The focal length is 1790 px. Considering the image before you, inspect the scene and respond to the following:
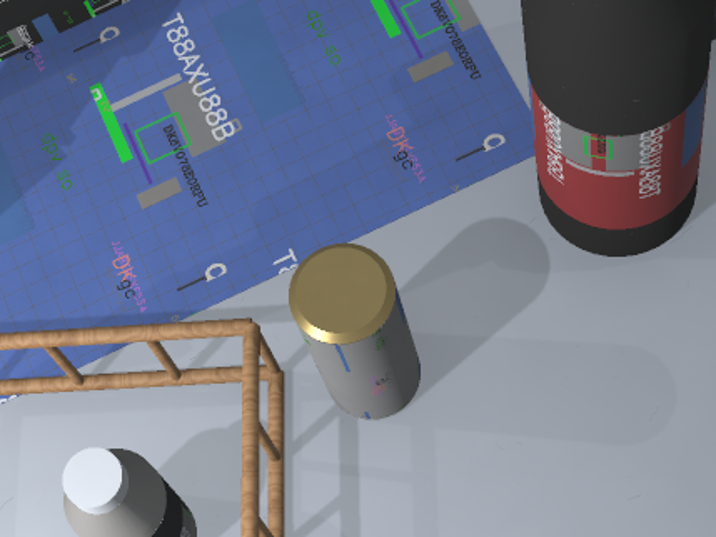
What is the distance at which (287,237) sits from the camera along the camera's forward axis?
40.72 inches

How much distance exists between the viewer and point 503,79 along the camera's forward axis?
1.054 meters

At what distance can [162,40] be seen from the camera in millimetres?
1094

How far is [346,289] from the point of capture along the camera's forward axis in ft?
2.866

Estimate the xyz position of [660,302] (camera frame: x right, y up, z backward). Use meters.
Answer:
(0.166, -0.019, -0.991)

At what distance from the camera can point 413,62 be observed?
1.066 meters

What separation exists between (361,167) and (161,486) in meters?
0.244

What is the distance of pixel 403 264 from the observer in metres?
1.020

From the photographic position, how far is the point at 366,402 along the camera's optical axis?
95.5 centimetres

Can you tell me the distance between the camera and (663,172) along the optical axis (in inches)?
35.92

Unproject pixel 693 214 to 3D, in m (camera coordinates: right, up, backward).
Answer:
(0.187, 0.030, -1.008)

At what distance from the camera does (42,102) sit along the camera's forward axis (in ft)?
3.574

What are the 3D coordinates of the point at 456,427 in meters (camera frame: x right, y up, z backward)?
(0.053, -0.087, -0.980)
